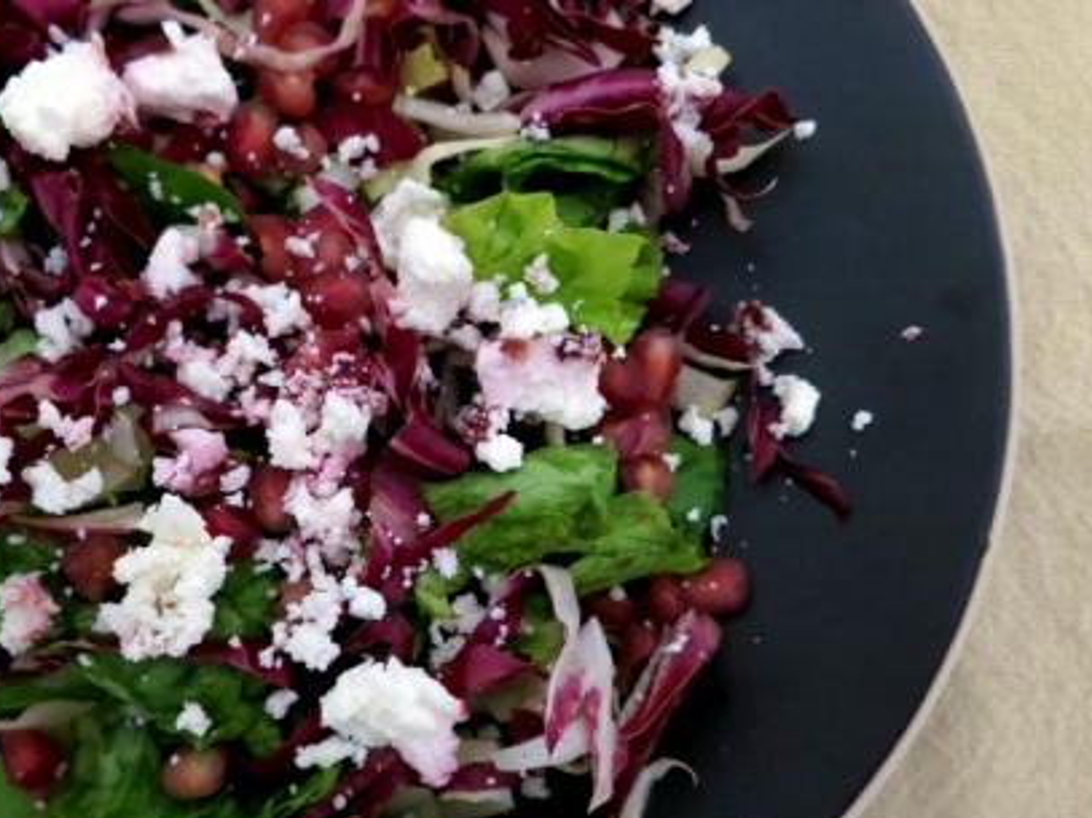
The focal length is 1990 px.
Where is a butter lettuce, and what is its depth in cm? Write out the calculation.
Position in the image: (570, 258)
Edge pixels: (454, 213), (650, 296)
Size in the image = sqrt((650 - 454)^2 + (296 - 213)^2) = 213 px
Physical size ≈ 3.1 cm
Depth = focal length * physical size / size in the image = 1990 * 3.1 / 213 = 29.0 cm
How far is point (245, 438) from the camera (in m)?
0.296
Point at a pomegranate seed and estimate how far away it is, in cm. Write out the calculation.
Position in the image: (253, 140)
Edge pixels: (248, 175), (256, 103)
Size in the image = sqrt((256 - 248)^2 + (175 - 103)^2) = 72 px
Physical size ≈ 1.1 cm
Depth = focal length * physical size / size in the image = 1990 * 1.1 / 72 = 30.4 cm
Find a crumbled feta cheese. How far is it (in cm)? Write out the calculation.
Position in the image: (167, 586)
Edge pixels: (135, 661), (194, 510)
Size in the image = sqrt((194 - 135)^2 + (661 - 510)^2) = 162 px
Physical size ≈ 2.3 cm
Depth = focal length * physical size / size in the image = 1990 * 2.3 / 162 = 28.3 cm
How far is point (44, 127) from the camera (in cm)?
29.2
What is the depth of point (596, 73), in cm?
30.5
